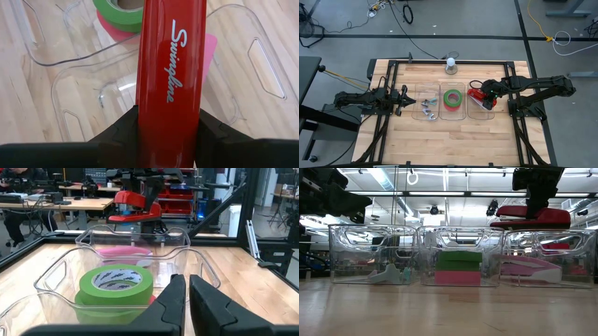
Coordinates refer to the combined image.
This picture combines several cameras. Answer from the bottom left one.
From the lens, the person at <12, 171> is about 2.591 m away.
The depth at the spot at <107, 210> is 2.281 m.
Between the spot at <144, 186> and the person at <12, 171>, the distance is 2.784 m.
